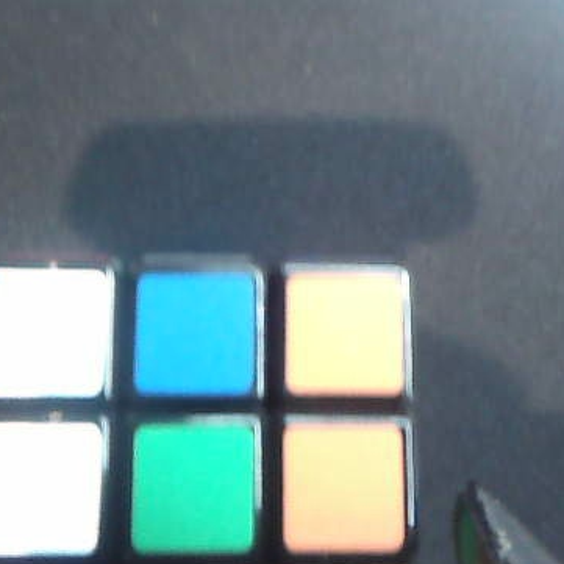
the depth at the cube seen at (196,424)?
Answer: Its depth is about 8.9 centimeters.
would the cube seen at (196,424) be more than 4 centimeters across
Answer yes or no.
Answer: No.
